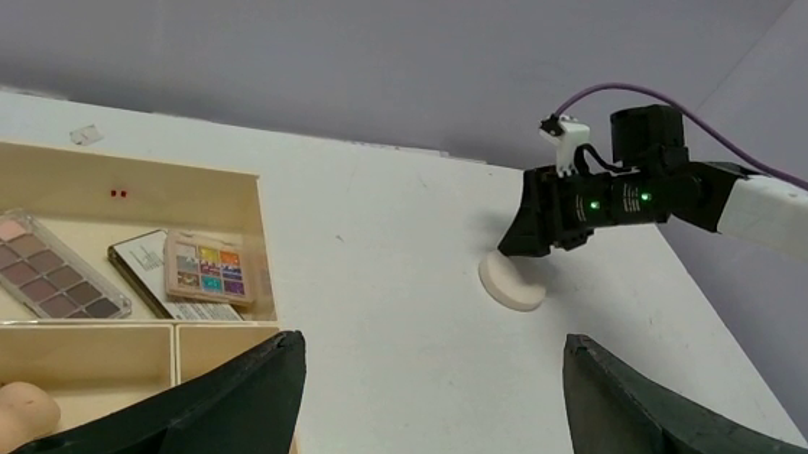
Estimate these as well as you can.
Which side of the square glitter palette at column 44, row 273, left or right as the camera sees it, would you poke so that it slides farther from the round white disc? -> right
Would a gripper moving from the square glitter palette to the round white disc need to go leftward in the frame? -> no
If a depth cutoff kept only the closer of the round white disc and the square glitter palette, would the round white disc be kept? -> no
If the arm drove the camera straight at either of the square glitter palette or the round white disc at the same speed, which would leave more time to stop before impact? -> the round white disc
